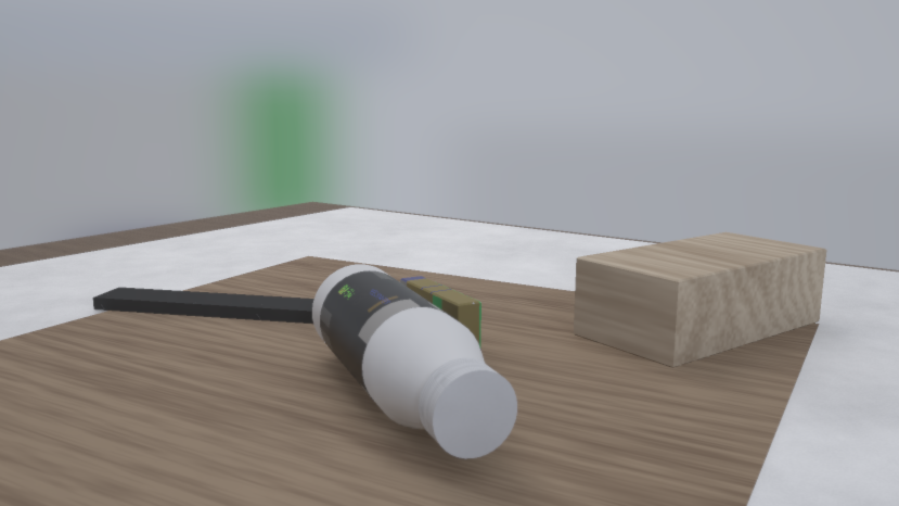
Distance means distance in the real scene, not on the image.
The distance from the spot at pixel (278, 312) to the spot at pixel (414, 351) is 18 cm.
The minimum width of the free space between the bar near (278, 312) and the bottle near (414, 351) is 5 cm.
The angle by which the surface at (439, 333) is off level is 18°.
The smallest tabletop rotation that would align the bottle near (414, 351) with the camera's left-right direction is 68°.
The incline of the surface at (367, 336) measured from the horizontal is 59°.
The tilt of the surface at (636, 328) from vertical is 0°.
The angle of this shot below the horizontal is 12°.
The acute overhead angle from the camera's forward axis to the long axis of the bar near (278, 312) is 78°.
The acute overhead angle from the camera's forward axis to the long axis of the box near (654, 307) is 53°.
